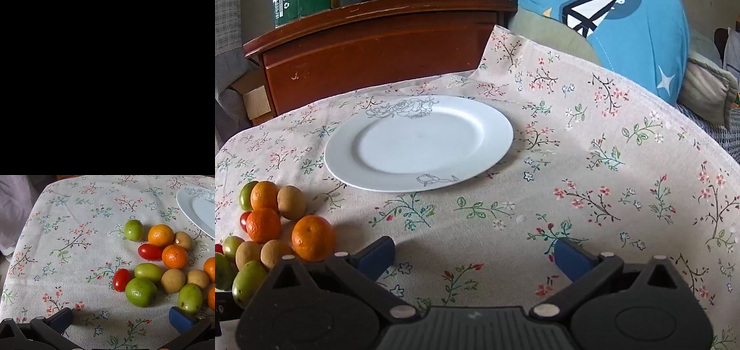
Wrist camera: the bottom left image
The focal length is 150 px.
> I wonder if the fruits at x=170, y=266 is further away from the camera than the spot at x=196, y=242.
nope
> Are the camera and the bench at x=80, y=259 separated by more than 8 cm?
yep
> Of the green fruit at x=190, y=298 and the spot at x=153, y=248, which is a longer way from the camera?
spot at x=153, y=248
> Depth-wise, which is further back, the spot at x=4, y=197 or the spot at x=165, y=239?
spot at x=4, y=197
